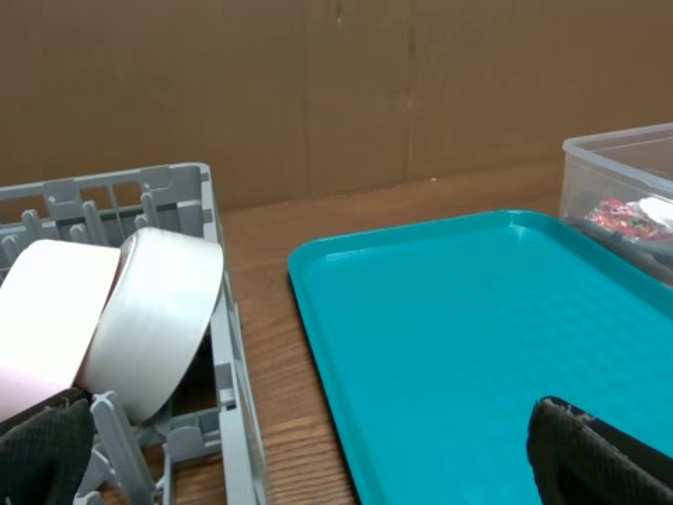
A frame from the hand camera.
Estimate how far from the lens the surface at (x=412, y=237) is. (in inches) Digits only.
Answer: 19.9
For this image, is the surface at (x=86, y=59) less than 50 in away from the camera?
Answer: Yes.
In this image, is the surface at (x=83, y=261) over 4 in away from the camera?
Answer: Yes.
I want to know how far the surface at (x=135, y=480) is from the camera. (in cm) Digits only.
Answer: 22.1
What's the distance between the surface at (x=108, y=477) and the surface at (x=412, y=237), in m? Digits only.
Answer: 0.361
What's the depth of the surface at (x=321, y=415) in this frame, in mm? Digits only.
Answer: 306
